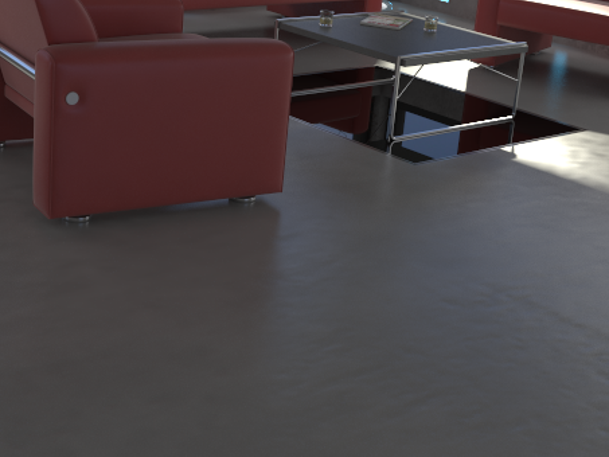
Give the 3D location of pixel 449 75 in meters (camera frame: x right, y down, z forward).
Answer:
(0.92, -0.97, 7.55)

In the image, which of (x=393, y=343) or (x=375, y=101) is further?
(x=375, y=101)

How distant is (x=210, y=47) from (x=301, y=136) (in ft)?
4.69

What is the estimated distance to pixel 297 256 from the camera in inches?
174

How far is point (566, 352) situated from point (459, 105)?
10.5 feet

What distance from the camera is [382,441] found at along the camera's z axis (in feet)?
10.6

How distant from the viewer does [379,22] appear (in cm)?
669

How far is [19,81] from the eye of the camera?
4.96m

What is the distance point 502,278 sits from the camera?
440 cm

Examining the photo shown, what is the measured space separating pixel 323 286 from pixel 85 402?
1148 millimetres

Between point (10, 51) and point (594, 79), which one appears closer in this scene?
point (10, 51)

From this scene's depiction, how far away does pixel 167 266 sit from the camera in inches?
166

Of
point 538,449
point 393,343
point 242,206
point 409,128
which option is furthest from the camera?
point 409,128

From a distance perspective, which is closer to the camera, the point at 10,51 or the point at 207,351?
the point at 207,351

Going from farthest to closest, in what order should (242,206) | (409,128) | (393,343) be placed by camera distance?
1. (409,128)
2. (242,206)
3. (393,343)

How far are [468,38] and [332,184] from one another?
1737 mm

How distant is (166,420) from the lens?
3229 mm

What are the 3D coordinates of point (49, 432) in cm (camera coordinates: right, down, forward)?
(-66, 53, 312)

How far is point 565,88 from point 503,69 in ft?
1.70

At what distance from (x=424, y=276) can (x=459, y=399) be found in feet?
3.04

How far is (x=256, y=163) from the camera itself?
4825 mm

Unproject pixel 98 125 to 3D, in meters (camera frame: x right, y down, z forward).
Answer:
(-0.76, -0.38, 4.39)

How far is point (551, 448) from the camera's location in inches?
129
